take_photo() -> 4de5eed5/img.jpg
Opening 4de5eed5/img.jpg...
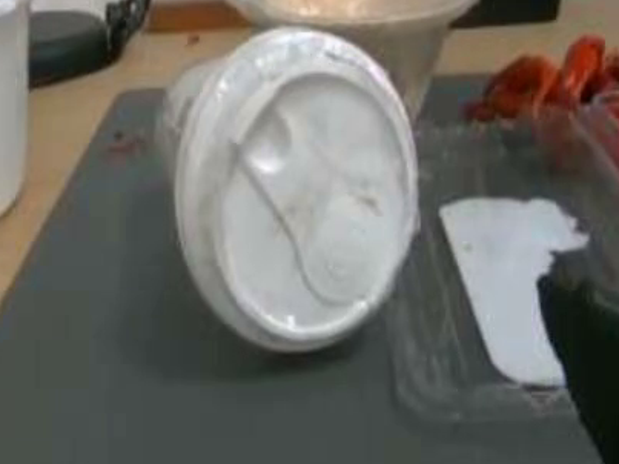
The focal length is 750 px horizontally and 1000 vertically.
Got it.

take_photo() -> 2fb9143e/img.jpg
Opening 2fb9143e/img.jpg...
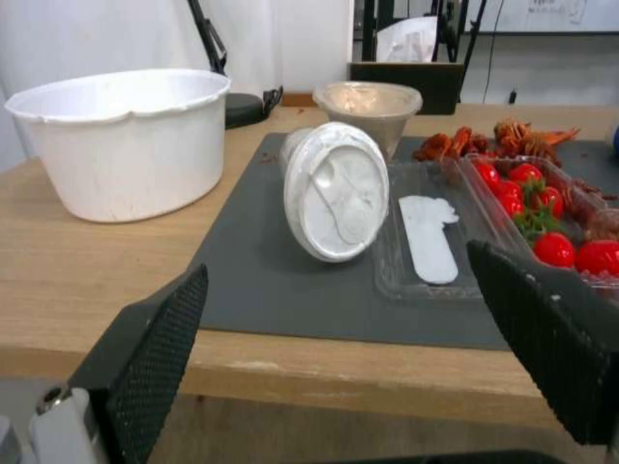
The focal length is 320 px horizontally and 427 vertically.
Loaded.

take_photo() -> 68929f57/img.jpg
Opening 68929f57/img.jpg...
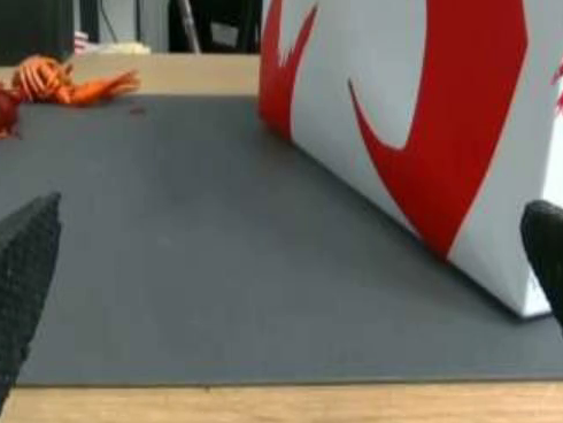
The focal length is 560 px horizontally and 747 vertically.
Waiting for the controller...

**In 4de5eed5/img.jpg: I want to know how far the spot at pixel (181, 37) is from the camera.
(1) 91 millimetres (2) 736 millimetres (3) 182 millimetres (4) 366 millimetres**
2

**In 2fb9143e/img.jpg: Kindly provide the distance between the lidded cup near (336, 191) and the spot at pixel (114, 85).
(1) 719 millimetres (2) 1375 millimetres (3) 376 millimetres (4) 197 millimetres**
3

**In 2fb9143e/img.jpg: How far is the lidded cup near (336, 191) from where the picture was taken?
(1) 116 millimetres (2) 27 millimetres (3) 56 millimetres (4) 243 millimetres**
4

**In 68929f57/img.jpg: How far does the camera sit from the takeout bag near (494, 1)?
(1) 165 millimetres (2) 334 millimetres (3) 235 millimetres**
3

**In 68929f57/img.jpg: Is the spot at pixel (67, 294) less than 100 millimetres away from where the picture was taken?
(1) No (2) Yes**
1

